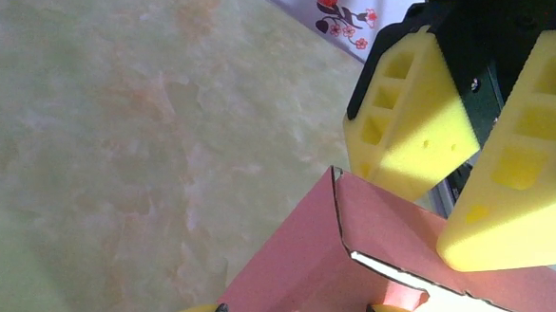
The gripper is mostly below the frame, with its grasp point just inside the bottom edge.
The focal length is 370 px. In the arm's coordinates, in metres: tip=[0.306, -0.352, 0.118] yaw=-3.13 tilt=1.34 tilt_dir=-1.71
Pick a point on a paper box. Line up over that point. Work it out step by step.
Paper box: pixel (354, 247)
Spot straight below the gripper: (296, 299)
Error right in the picture: about 0.000 m
Error up in the picture: about 0.001 m
Picture right, in the arm's axes = (cos(yaw), sin(yaw)) = (cos(-3.13), sin(-3.13)) = (-1.000, -0.012)
Picture up, in the arm's axes = (-sin(yaw), cos(yaw)) = (0.012, -1.000)
Move = error right * picture right + error up * picture up = 0.000 * (-1.000, -0.012) + 0.001 * (0.012, -1.000) = (0.000, -0.001) m
Target = tip + move = (0.306, -0.352) + (0.000, -0.001) = (0.306, -0.353) m
Distance to move = sqrt(0.000^2 + (-0.001)^2) = 0.001 m
Lined up before the move (within 0.02 m)? 0.001 < 0.02, so yes
